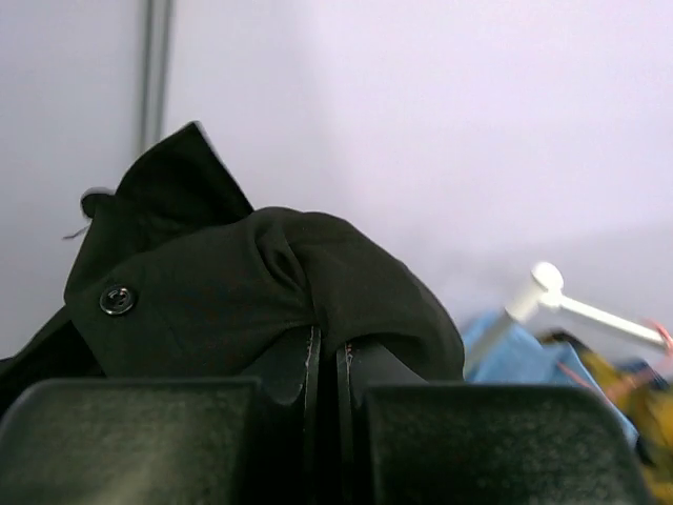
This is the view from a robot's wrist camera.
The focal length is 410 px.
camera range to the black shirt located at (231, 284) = 11.9 centimeters
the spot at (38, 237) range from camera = 48.0 centimeters
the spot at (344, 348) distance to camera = 9.6 centimeters
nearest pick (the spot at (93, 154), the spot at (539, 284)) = The spot at (539, 284)
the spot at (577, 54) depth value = 45.3 centimeters
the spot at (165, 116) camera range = 59.9 centimeters
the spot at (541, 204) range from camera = 55.2 centimeters
